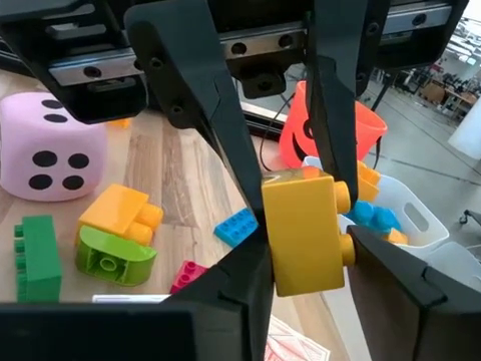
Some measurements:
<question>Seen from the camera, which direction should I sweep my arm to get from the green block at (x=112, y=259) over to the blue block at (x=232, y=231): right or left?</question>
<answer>right</answer>
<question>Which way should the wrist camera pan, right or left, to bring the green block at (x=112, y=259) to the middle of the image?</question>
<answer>left</answer>
